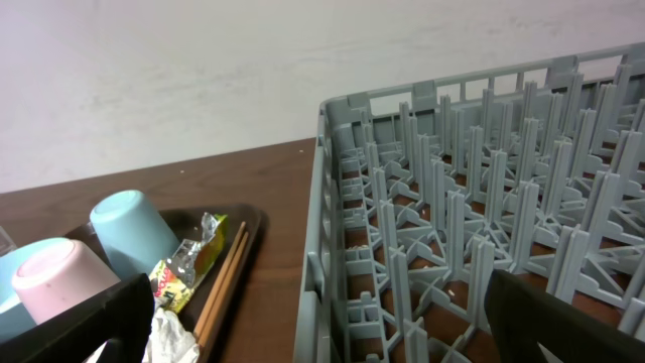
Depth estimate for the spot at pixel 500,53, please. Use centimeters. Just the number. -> 53.4
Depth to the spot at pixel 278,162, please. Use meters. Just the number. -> 0.550
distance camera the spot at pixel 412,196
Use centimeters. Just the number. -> 39.5
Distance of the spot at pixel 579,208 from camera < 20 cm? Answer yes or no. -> No
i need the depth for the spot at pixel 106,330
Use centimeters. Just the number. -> 7.9
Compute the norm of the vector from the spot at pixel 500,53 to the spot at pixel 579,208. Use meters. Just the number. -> 0.333
